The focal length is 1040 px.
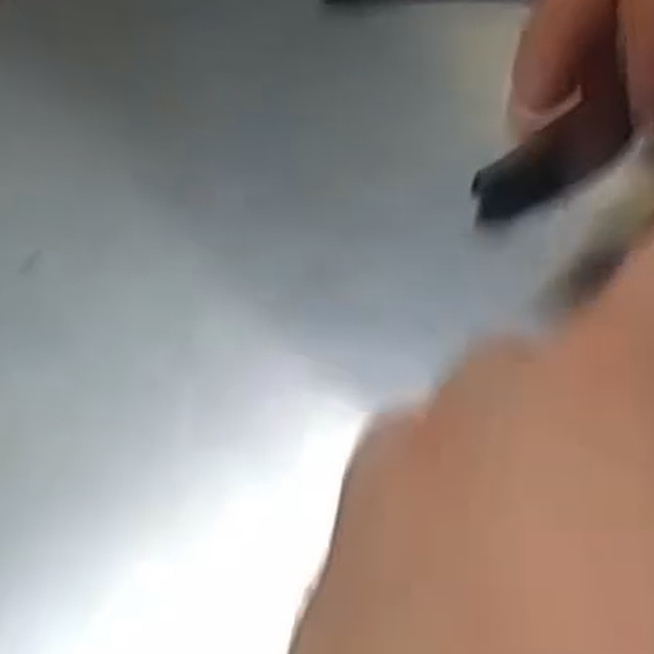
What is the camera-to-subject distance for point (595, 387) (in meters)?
0.123

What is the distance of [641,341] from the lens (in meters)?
0.130

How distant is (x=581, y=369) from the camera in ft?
0.413

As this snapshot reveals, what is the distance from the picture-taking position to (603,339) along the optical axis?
13.1 cm
